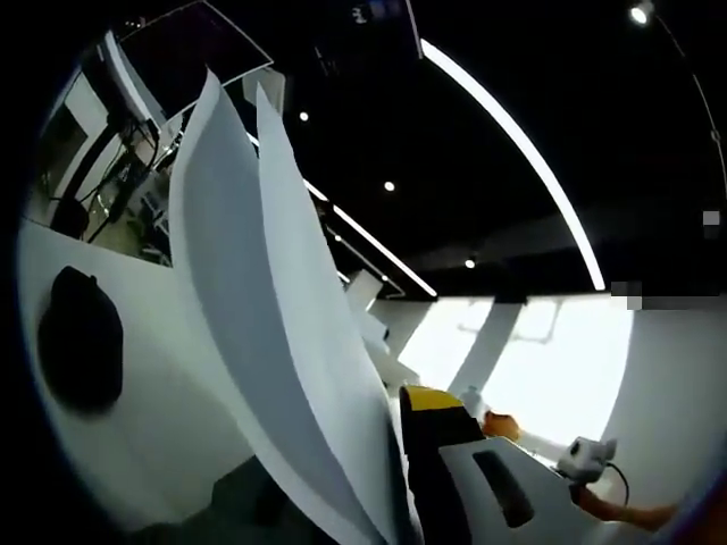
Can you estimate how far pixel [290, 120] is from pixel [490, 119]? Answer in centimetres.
290.8 cm.
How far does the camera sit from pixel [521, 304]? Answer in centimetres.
313.9 cm.
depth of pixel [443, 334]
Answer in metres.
4.116 m.
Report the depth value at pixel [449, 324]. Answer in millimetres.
4198 mm.
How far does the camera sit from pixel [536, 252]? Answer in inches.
98.6 in.
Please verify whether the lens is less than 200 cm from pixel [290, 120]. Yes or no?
No.
